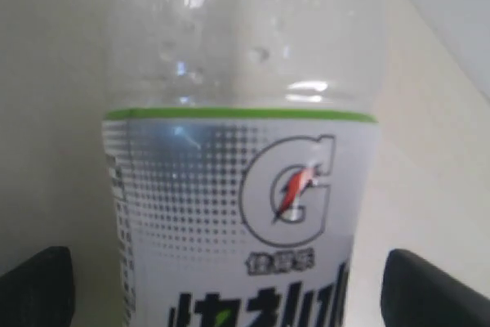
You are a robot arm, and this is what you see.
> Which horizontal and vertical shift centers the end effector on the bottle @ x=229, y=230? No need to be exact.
Adjust 0 cm left and 3 cm up.
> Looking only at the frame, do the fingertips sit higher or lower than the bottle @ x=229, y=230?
The fingertips are lower in the frame.
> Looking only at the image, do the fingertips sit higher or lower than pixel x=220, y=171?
The fingertips are lower in the image.
